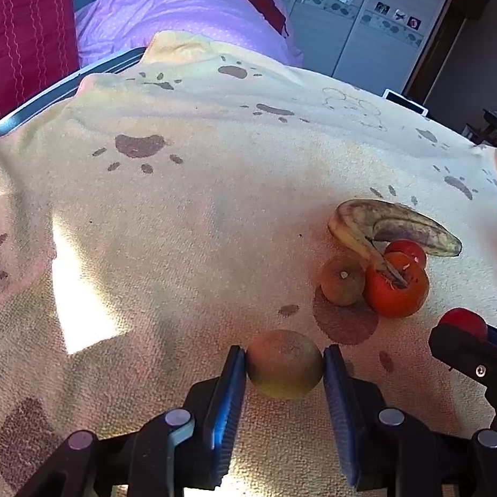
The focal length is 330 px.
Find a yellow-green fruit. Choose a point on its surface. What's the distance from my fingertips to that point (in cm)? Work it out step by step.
Where the fingertips would meet: at (283, 356), depth ≈ 13.1 cm
Yellow-green fruit: at (285, 365), depth ≈ 11.1 cm
Forward = object depth − fingertip depth = 11.1 − 13.1 = -2.0 cm
Right of the fingertips ≈ 0.1 cm
Down from the fingertips ≈ -0.2 cm
Straight-line distance = √(forward² + right² + down²) = √((-2.0)² + 0.1² + (-0.2)²) = 2.0 cm
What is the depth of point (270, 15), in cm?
144.7
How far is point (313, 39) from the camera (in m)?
2.974
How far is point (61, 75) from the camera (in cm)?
68.5
